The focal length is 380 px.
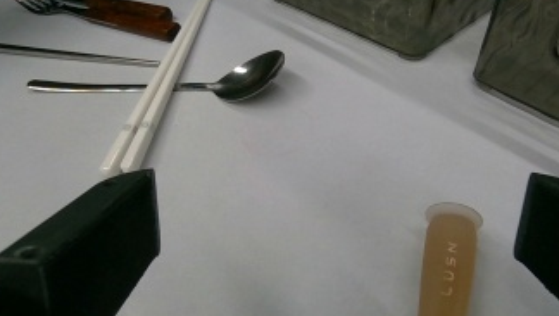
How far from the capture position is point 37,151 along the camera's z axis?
22.2 cm

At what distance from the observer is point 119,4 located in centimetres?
31.6

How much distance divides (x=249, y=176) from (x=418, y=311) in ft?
0.312

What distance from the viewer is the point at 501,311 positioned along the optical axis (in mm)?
126

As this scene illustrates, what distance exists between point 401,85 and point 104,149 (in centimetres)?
17.3

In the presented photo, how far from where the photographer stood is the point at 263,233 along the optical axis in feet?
0.532

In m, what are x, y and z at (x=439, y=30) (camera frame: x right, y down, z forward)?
(0.098, -0.078, 0.223)

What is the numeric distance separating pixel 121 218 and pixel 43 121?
205mm

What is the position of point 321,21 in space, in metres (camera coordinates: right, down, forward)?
(0.032, -0.101, 0.275)

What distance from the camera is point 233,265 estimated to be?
155 millimetres

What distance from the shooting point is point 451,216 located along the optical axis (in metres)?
0.141

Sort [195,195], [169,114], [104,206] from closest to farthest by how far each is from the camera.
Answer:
1. [104,206]
2. [195,195]
3. [169,114]

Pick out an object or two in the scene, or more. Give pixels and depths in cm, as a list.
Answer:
- tan handle [447, 287]: 12.2 cm

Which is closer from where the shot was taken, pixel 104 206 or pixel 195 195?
pixel 104 206

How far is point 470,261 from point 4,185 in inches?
8.99

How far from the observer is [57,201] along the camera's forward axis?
0.633ft

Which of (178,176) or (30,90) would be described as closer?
(178,176)

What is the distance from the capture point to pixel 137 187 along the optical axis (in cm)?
8.1
